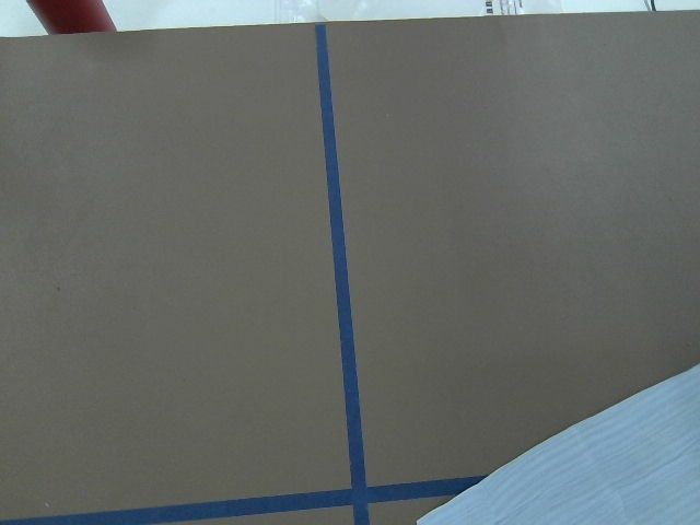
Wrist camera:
Operator: Distance, the surface at <498, 247> to the surface at <622, 365>? Report lengths in centimetres. Return JSON.
Robot: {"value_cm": 12.5}
Operator: Can you see whether the surface at <498, 247> or the surface at <159, 463> is farther from the camera? Return JSON.
Robot: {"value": "surface at <498, 247>"}
Operator: Distance between the surface at <20, 349> and the surface at <368, 451> please
Report lengths in centimetres. Return JSON.
Robot: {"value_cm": 25.6}
Operator: Depth to the surface at <20, 349>, please. Report lengths in centimetres. Return JSON.
Robot: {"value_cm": 36.1}
Operator: Please compute the straight-line distance between the surface at <177, 364> and the surface at <388, 284>. Report lengths in centimetres. Return JSON.
Robot: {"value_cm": 16.4}
Operator: Depth of the surface at <177, 364> from the viewer? Report lengths in centimetres. Return JSON.
Robot: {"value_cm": 36.2}
Operator: the depth at the surface at <388, 284>? Report lengths in centimetres. Return JSON.
Robot: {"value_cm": 38.8}
Operator: Guess how far the surface at <368, 451> is from the lens. Report lengths in centimetres. Return JSON.
Robot: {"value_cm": 34.8}
